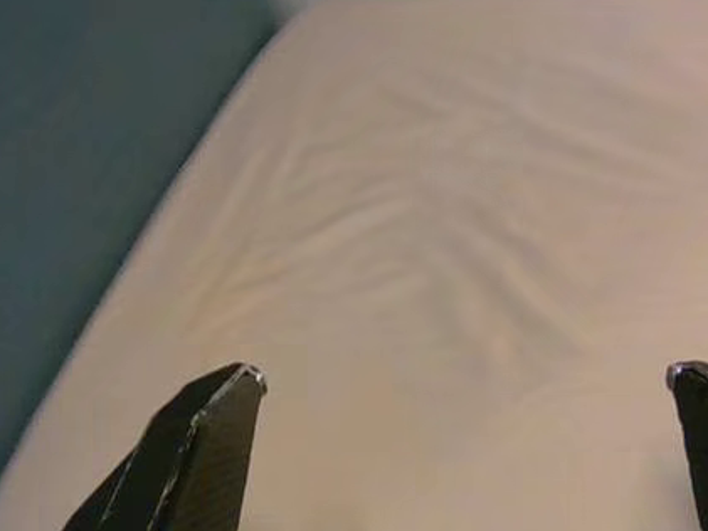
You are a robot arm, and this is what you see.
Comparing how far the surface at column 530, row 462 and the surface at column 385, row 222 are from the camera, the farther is the surface at column 385, row 222.
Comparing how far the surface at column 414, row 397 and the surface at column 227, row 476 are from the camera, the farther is the surface at column 414, row 397.
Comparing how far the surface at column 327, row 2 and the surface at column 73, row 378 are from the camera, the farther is the surface at column 327, row 2.
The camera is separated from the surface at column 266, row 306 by 60.1 cm.
